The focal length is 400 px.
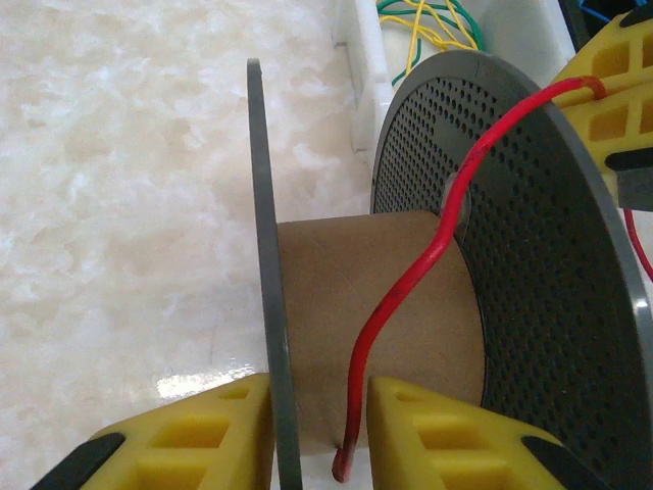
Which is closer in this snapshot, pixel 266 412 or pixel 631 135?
pixel 266 412

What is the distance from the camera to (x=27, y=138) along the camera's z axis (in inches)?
10.73

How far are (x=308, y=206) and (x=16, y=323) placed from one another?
0.197 metres

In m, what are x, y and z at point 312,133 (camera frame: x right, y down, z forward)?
(-0.005, -0.083, 0.291)

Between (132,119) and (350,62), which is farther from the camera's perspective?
(350,62)

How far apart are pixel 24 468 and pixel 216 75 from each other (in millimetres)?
279

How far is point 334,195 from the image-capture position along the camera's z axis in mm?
281

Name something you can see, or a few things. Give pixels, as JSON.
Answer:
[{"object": "cardboard core", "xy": [357, 267]}, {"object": "thin flange", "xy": [262, 255]}]

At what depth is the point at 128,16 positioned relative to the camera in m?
0.300

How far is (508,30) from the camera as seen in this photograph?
0.275 meters

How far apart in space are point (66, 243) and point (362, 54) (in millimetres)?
235

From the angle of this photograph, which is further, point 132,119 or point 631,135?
point 132,119

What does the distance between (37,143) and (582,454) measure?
1.097 ft

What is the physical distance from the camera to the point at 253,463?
0.228 feet

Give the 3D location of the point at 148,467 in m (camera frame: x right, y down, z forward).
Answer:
(-0.026, 0.033, 0.060)

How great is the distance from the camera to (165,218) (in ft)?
0.879

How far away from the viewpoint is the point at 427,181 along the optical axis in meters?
0.153

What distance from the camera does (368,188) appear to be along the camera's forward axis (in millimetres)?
284
